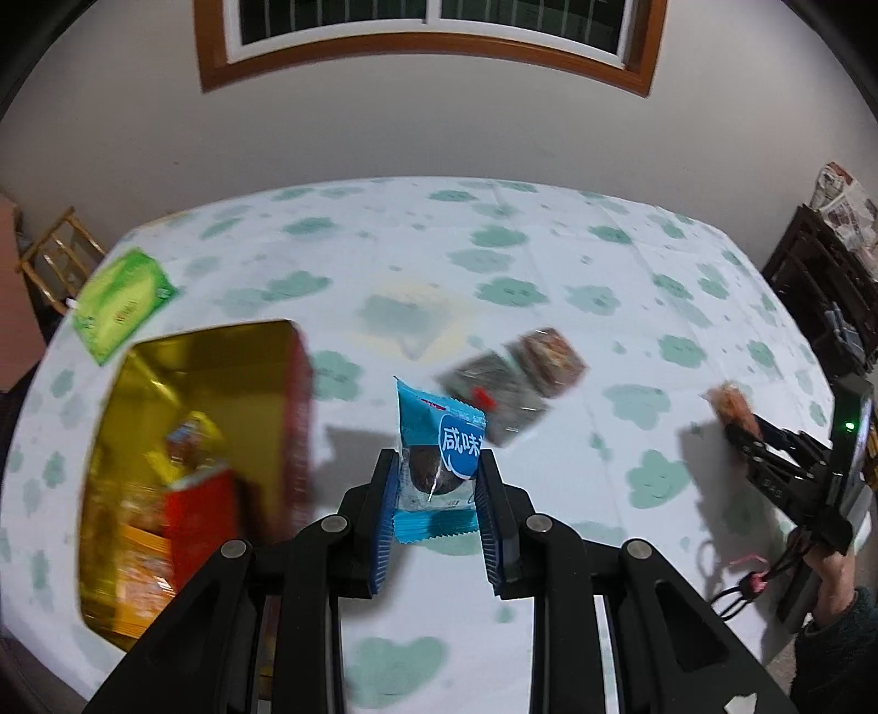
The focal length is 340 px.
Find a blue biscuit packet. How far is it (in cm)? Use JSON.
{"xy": [443, 432], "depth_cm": 10.9}
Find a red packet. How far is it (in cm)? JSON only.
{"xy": [202, 512], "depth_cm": 14.9}
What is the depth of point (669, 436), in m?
0.229
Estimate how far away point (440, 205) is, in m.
0.408
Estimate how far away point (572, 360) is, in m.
0.239
